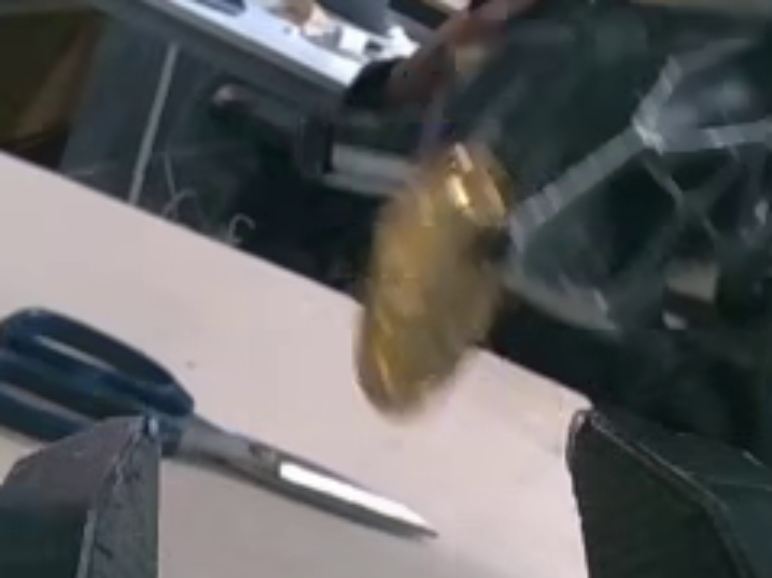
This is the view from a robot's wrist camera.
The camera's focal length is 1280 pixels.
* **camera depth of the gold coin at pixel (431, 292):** 4.0 inches
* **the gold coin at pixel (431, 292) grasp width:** 0.4 inches
